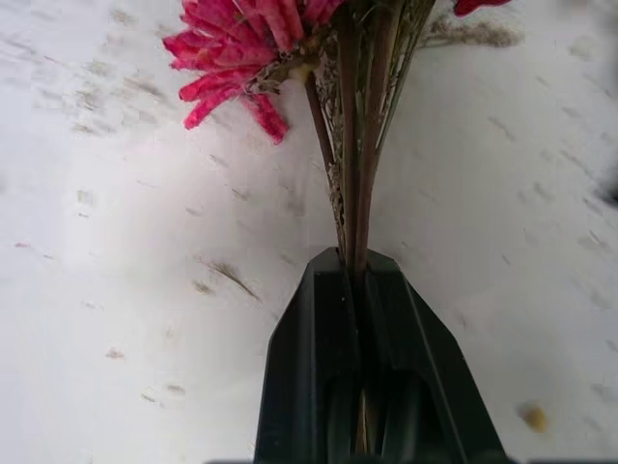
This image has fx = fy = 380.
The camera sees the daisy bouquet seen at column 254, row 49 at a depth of 89 millimeters.
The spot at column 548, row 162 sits 112 millimeters from the camera.
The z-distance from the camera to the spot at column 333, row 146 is 91 millimeters.
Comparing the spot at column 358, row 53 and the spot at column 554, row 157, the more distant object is the spot at column 554, row 157.
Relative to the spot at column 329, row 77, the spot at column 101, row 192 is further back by 35 millimeters.
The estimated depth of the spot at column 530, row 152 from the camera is 112 millimeters.
